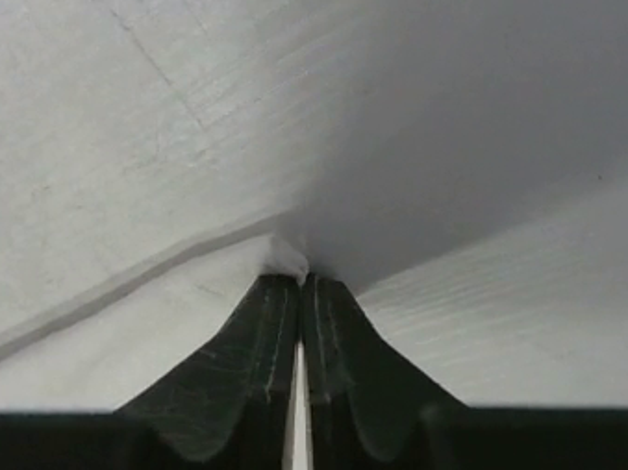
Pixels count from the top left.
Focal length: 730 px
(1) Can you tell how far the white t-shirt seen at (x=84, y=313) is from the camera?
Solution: Roughly 160 millimeters
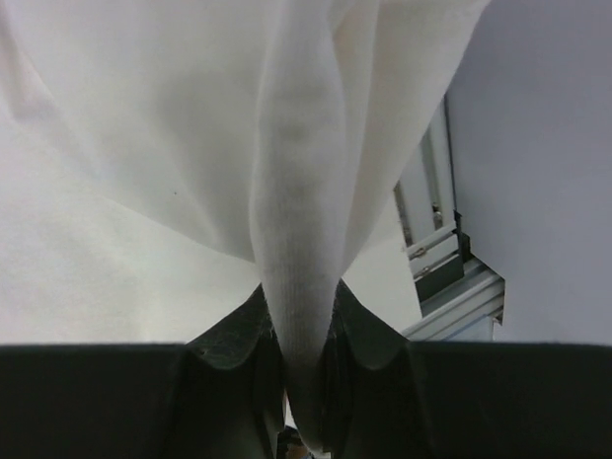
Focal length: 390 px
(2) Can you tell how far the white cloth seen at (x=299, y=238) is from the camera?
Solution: Roughly 114 millimeters
